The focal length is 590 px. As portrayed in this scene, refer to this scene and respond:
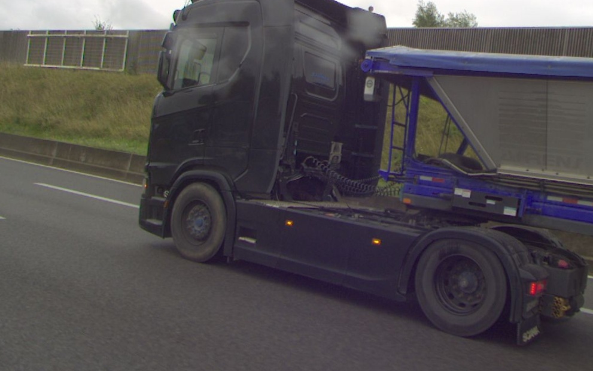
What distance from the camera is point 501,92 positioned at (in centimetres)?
579

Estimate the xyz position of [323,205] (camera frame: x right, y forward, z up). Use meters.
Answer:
(0.33, 6.89, -0.22)

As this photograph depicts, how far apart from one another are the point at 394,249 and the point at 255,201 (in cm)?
205

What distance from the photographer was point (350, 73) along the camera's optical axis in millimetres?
6920

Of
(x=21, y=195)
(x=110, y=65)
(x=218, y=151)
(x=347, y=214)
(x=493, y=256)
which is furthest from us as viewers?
(x=110, y=65)

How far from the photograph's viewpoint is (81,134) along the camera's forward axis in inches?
1124

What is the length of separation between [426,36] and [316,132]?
2961mm

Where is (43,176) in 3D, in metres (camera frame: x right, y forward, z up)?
(-7.48, 18.62, 0.28)

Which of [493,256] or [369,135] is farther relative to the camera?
[369,135]

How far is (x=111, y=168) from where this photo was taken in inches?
867

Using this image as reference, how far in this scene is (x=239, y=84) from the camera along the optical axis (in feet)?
28.4

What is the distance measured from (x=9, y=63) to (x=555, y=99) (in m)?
44.8

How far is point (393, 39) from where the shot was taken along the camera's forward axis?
28.6 ft

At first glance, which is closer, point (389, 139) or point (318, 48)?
point (318, 48)

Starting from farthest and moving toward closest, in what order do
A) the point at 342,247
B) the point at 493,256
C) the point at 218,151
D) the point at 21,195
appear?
1. the point at 21,195
2. the point at 218,151
3. the point at 342,247
4. the point at 493,256

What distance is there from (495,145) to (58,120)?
26900mm

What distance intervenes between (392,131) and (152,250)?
3.83m

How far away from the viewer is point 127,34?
35499 millimetres

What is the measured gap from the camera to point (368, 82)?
6.90m

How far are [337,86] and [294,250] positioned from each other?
195cm

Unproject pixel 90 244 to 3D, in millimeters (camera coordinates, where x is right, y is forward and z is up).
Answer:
(-2788, 8488, -764)

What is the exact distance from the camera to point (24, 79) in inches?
1492

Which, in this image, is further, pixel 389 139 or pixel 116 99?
pixel 116 99
